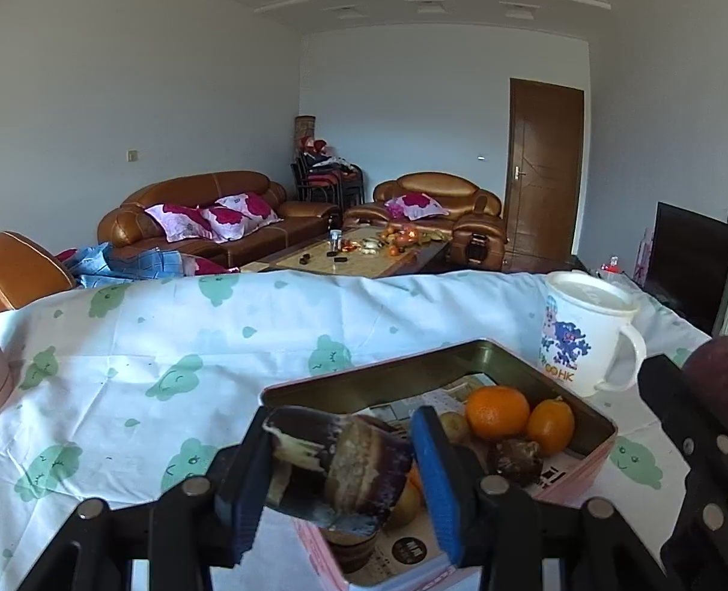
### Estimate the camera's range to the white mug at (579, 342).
Its depth is about 28.1 centimetres.

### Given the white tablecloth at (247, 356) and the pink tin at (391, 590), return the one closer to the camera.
The pink tin, it seems.

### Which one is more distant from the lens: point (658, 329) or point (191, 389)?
That's point (658, 329).

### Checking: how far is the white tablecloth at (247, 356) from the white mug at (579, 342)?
Estimated: 30.5 centimetres.

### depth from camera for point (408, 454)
Depth: 10.6 centimetres.

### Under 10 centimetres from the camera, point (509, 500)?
yes

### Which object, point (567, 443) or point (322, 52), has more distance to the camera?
Farther: point (322, 52)

